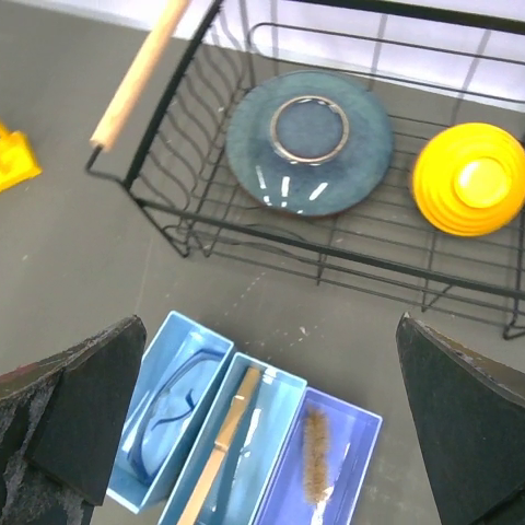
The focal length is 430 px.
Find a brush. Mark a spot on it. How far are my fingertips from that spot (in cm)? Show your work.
Where the fingertips would meet: pixel (270, 324), depth ≈ 14.9 cm
Brush: pixel (316, 436), depth ≈ 41.5 cm
Ahead = object depth − fingertip depth = 41.5 − 14.9 = 26.6 cm
Right of the fingertips ≈ 3.8 cm
Down from the fingertips ≈ 14.6 cm
Straight-line distance = √(ahead² + right² + down²) = √(26.6² + 3.8² + 14.6²) = 30.6 cm
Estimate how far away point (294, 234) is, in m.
0.526
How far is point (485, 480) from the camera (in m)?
0.087
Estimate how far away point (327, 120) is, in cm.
52.2
